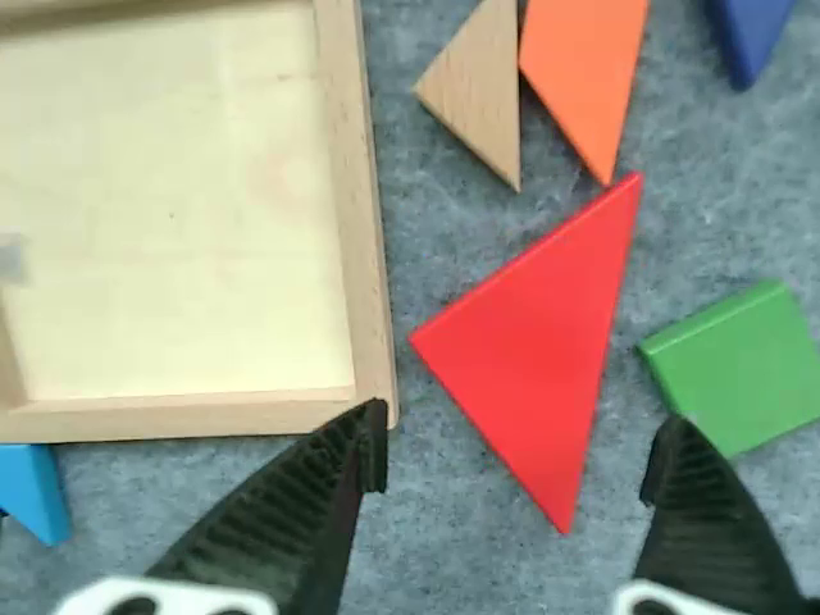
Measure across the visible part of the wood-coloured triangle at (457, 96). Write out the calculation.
Actual size: about 2.3 cm
Edge pixels: (418, 97), (518, 95)
Size in the image = sqrt((518 - 418)^2 + (97 - 95)^2) = 100 px
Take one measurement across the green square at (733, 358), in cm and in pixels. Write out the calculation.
Actual size: about 3.5 cm
Edge pixels: (707, 306), (773, 438)
Size in the image = sqrt((773 - 707)^2 + (438 - 306)^2) = 148 px
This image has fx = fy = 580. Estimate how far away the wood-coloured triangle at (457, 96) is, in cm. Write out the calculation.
Depth = focal length * actual size / size in the image = 580 * 2.3 / 100 = 13.3 cm
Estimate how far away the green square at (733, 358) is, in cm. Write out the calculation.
Depth = focal length * actual size / size in the image = 580 * 3.5 / 148 = 13.7 cm
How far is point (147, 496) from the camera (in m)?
0.176
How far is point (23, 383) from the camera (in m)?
0.166
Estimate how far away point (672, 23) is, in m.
0.131
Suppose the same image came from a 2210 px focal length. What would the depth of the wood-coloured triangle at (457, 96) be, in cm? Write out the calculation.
Depth = focal length * actual size / size in the image = 2210 * 2.3 / 100 = 50.8 cm
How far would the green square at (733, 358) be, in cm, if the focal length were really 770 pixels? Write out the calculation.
Depth = focal length * actual size / size in the image = 770 * 3.5 / 148 = 18.2 cm
